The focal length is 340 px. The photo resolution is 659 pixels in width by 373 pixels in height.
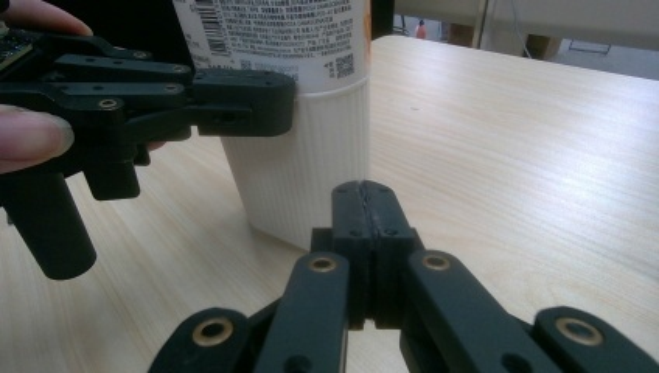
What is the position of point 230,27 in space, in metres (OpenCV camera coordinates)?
(-0.041, -0.066, 0.139)

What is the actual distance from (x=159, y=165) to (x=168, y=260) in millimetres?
118

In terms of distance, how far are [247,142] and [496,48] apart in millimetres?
1667

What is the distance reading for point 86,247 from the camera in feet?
0.55

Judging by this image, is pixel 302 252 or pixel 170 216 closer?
pixel 302 252

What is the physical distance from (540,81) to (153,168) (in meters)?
0.42

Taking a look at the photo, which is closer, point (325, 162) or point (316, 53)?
point (316, 53)

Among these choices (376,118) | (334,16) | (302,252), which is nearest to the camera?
(334,16)

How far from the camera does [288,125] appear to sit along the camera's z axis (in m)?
0.14

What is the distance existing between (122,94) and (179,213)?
16.4 centimetres

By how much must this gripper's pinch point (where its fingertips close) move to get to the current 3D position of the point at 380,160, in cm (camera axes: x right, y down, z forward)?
(3.6, -2.9, 18.1)

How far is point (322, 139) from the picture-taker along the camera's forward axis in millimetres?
163

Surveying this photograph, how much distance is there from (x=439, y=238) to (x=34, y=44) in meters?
0.23

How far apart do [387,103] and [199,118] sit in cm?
27.8

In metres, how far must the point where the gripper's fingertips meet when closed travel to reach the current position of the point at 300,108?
0.06

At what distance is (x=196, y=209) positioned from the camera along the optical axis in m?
0.26

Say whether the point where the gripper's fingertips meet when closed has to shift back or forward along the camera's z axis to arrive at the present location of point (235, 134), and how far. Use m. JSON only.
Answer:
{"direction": "forward", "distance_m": 0.025}

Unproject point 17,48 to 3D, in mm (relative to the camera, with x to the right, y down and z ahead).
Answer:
(-112, -49, 121)

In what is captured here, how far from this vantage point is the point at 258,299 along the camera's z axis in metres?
0.20

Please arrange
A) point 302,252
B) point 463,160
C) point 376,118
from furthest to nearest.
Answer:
point 376,118, point 463,160, point 302,252

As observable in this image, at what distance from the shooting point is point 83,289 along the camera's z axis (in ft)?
0.70

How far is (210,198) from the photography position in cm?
27.1

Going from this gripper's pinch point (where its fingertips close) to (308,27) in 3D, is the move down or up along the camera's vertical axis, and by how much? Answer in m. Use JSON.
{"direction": "up", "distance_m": 0.068}

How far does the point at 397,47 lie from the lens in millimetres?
499

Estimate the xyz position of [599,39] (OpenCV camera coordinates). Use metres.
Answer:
(0.988, -0.536, 1.226)

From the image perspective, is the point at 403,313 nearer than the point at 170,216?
Yes

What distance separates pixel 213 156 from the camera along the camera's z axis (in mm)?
315
